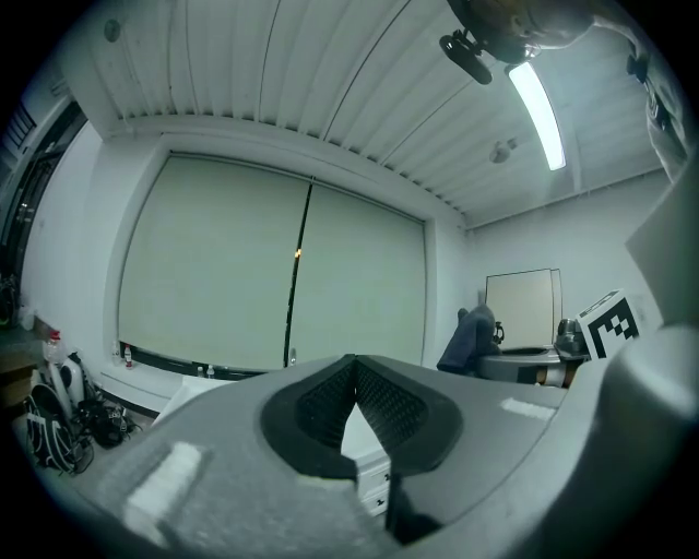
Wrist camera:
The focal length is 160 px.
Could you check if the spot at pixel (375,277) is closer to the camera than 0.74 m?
no
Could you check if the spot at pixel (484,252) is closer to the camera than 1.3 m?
no
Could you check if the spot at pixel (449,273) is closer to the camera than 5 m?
yes
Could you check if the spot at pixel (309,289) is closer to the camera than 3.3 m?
yes
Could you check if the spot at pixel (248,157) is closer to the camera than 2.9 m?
yes
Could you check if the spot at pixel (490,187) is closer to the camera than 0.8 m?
no
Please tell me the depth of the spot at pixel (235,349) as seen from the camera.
1.13 m
